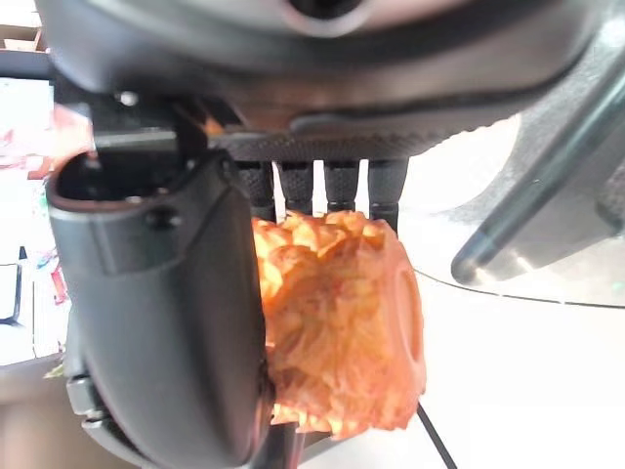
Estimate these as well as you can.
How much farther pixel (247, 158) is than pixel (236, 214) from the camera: 44 millimeters.
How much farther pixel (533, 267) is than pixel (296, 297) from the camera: 209 millimeters.
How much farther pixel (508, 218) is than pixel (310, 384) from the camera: 212 millimeters.
